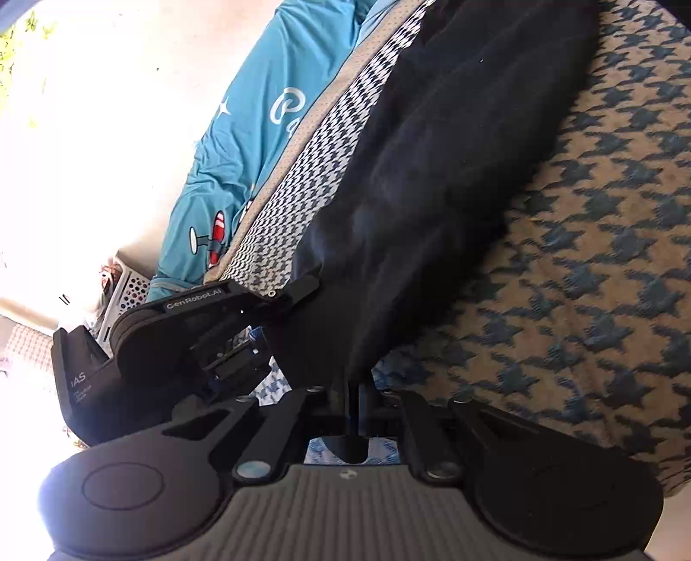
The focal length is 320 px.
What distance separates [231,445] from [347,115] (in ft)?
1.320

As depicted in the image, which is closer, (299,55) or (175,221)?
(299,55)

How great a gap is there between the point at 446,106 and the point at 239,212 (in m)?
0.542

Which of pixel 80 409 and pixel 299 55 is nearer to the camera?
pixel 80 409

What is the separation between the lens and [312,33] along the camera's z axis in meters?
0.375

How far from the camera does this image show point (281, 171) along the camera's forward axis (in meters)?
0.530

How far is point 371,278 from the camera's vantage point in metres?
0.165

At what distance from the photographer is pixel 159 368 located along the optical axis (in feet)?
0.511

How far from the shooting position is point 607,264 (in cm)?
9.0

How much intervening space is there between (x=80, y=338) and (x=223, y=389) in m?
0.109

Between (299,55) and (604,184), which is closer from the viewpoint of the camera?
(604,184)

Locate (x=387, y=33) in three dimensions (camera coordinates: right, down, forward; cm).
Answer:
(5.6, -37.8, 33.8)

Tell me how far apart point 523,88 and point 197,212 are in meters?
0.687

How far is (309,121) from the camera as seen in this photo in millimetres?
463

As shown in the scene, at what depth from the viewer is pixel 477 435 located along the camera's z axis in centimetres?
6.6

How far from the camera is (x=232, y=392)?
21.6cm

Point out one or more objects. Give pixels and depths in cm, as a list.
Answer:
- white perforated basket (125, 298): 78.8 cm

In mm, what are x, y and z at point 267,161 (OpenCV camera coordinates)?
(-148, -256, 545)
